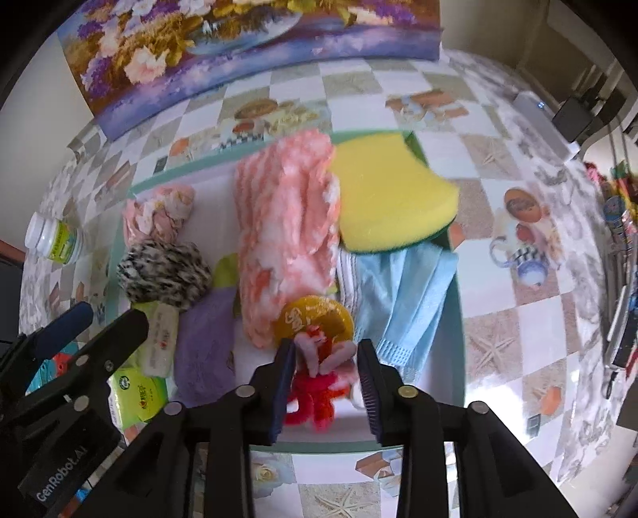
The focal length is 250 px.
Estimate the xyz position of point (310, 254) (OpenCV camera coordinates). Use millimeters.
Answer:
(-8, -16, 153)

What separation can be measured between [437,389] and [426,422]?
0.109 m

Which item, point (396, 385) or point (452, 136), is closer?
point (396, 385)

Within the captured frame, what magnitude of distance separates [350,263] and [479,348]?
0.396 feet

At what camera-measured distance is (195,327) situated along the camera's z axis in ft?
0.485

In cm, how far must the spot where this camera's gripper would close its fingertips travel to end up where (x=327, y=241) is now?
6.0

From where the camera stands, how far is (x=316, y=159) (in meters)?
0.136

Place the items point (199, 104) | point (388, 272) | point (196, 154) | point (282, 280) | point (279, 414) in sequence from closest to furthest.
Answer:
point (279, 414)
point (282, 280)
point (388, 272)
point (196, 154)
point (199, 104)

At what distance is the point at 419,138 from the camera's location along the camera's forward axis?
0.649 ft

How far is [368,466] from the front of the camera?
0.146 metres

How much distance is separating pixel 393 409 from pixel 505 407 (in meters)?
0.159

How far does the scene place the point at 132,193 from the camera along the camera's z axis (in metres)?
0.194

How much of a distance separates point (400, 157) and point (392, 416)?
150 mm

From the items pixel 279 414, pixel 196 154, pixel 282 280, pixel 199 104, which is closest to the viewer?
pixel 279 414

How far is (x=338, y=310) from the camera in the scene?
14.4cm

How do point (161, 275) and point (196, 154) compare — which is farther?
point (196, 154)

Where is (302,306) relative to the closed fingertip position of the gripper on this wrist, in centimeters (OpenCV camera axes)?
(-1.4, -2.1, 2.0)

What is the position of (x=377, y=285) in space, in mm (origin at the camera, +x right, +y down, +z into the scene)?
(32, 3, 144)

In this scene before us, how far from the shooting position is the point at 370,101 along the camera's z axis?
0.212 meters

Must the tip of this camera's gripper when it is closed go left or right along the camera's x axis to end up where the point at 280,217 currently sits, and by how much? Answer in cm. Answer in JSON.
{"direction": "left", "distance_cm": 2.4}

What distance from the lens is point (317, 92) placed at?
0.223 meters

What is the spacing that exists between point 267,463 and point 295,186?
0.670 feet

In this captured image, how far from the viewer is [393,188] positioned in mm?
132

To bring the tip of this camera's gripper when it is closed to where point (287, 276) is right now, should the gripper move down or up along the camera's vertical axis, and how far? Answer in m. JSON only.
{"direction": "up", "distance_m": 0.039}

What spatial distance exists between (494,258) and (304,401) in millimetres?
180

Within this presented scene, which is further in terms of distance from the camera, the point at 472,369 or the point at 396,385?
the point at 472,369

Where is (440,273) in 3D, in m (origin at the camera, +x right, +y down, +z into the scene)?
(0.069, -0.004, 0.132)
